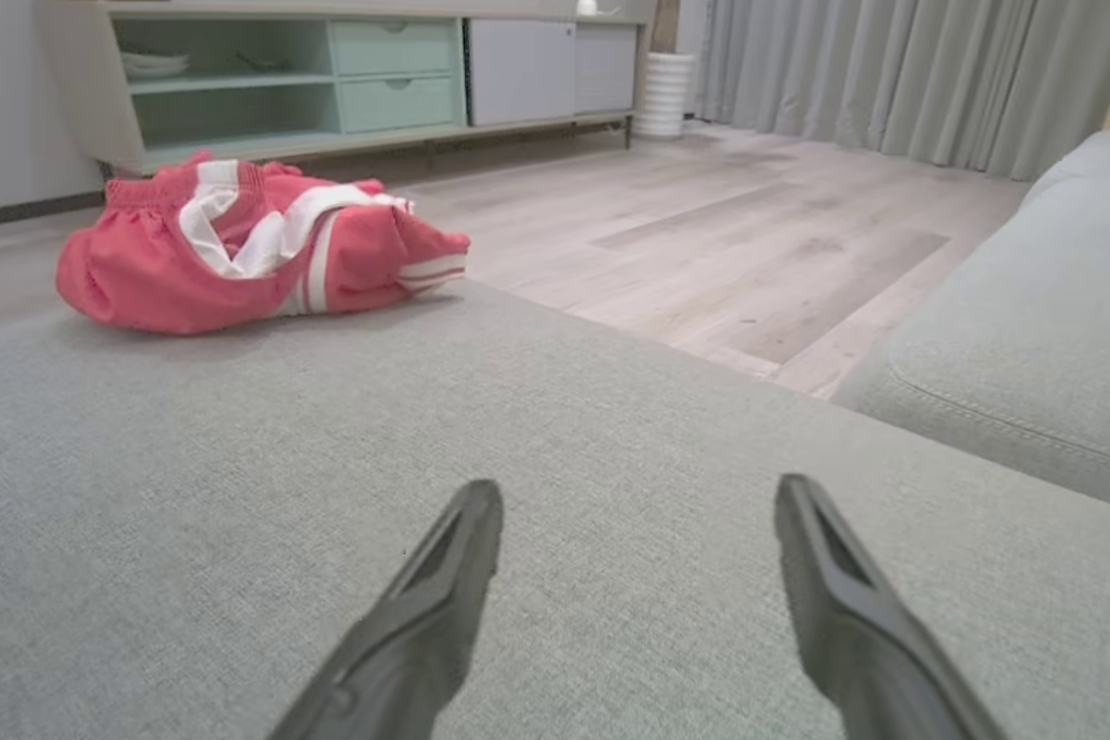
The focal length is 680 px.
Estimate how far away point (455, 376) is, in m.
0.35
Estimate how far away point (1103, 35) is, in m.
2.72
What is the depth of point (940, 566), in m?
0.25
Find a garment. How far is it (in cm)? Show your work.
Location: (231, 242)
Edge pixels: (59, 262), (413, 214)
Span in pixels = √((413 - 59)² + (262 - 214)²) = 357 px
Real span ≈ 20.4 cm
Distance = focal length × real span / span in pixels = 680 × 20.4 / 357 = 38.9 cm
